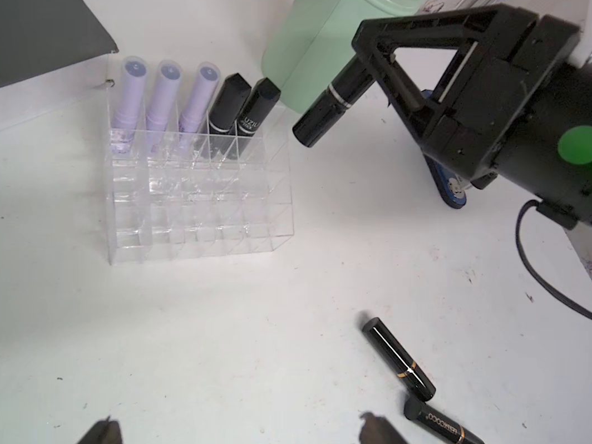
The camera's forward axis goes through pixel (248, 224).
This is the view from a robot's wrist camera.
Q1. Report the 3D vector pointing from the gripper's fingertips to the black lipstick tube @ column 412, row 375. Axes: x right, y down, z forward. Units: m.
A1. 0.152, 0.078, 0.242

